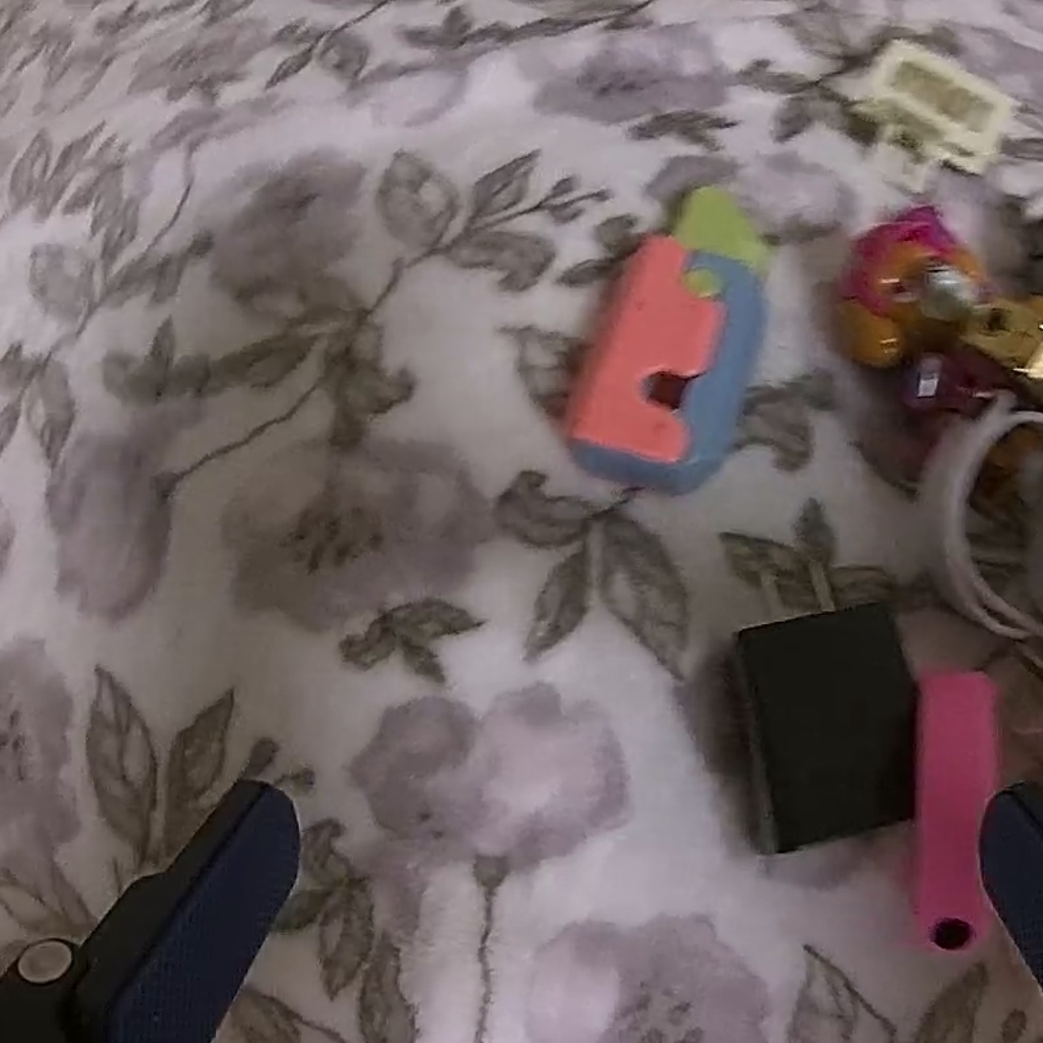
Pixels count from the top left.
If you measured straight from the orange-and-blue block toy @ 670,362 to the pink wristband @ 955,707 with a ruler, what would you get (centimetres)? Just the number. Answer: 11.0
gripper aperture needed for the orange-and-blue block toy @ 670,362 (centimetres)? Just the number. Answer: 4.2
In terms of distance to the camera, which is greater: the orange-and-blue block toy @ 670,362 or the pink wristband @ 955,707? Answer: orange-and-blue block toy
